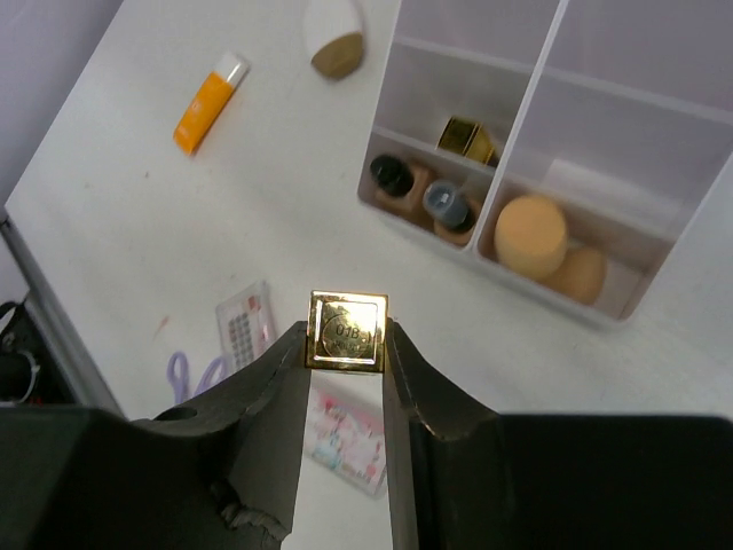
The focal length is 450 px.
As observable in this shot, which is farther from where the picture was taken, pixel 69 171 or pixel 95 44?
pixel 95 44

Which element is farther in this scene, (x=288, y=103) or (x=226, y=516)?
(x=288, y=103)

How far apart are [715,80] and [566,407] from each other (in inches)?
8.06

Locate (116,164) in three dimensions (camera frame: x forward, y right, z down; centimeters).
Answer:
(57.1, -32.2, -15.1)

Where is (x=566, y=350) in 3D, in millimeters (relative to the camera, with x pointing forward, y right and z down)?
(307, 137, 47)

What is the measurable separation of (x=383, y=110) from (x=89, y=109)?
52.8 centimetres

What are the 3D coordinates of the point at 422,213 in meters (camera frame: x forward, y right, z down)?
(0.308, 0.038, -0.047)

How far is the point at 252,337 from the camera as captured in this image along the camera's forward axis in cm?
42.0

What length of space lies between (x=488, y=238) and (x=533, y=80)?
0.294ft

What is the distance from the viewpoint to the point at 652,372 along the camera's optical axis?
0.926 feet

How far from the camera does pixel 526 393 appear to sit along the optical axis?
31.3 centimetres

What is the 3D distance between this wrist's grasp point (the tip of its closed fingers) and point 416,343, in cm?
21.3

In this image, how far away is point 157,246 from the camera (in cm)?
50.9

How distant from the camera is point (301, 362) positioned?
4.66 inches

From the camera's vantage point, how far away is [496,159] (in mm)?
310

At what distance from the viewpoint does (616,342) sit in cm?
29.4

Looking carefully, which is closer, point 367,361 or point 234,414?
point 234,414

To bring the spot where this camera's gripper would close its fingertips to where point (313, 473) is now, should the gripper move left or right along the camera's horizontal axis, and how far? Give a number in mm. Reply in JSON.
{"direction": "left", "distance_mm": 39}

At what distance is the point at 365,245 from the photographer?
38.9 centimetres

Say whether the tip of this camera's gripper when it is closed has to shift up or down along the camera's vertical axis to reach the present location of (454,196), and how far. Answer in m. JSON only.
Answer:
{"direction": "up", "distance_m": 0.065}

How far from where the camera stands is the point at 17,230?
2.233ft

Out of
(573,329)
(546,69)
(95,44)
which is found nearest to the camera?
(546,69)

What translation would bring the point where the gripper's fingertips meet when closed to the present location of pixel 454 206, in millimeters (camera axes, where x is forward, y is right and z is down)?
(110, 57, -60)

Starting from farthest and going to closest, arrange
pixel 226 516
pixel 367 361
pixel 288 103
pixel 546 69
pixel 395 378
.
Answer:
pixel 288 103, pixel 546 69, pixel 367 361, pixel 395 378, pixel 226 516

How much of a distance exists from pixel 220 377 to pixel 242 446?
1.288 feet

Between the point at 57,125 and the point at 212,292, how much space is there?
42.8cm

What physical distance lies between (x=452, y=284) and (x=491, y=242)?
0.256 ft
